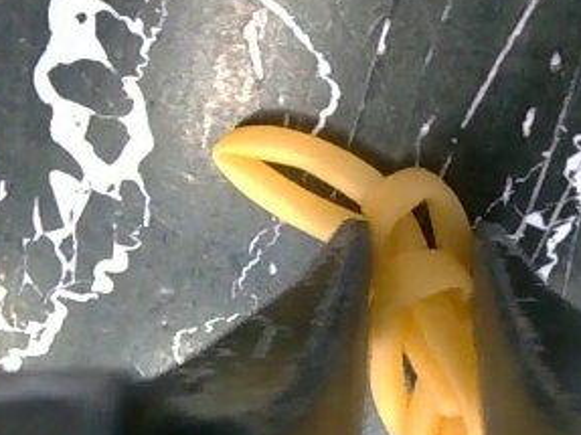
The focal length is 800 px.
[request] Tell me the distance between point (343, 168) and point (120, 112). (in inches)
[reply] about 1.8 in
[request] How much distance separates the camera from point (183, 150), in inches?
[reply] about 6.4 in
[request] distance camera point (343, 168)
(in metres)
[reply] about 0.148 m
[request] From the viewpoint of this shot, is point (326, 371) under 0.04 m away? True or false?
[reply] false
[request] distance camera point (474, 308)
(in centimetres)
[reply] about 13.5 cm
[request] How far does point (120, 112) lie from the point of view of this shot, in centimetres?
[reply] about 16.3 cm
